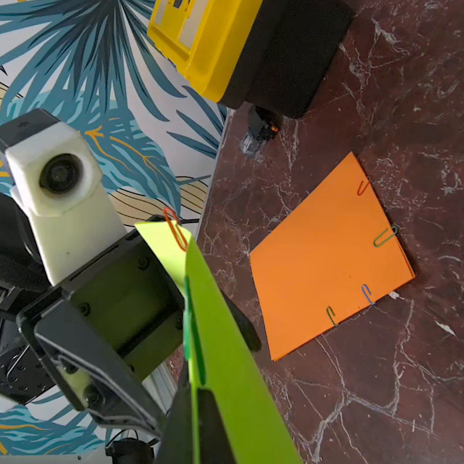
the orange sheet at x=321, y=270 width (real) (inches): 5.7
the orange sheet at x=321, y=270 camera depth (inches): 16.1
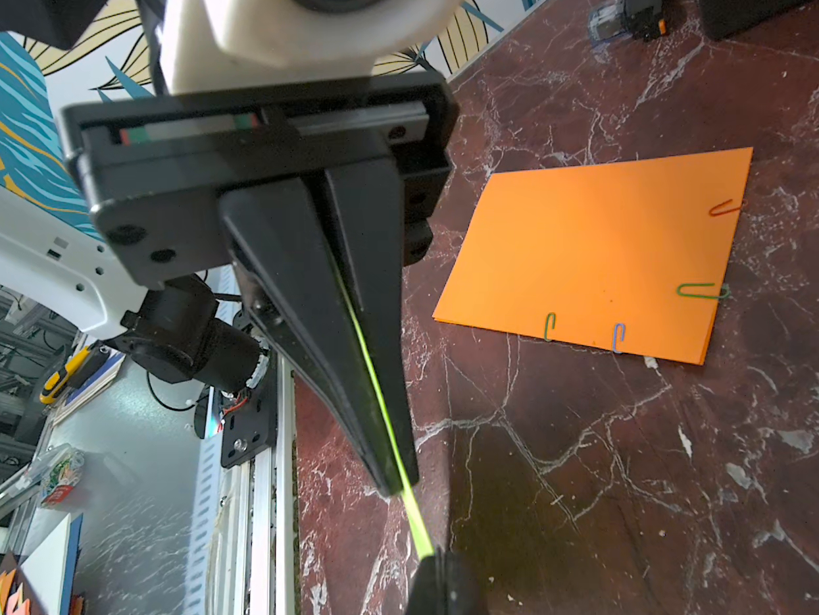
the orange sheet at x=585, y=241 camera depth (inches): 13.3
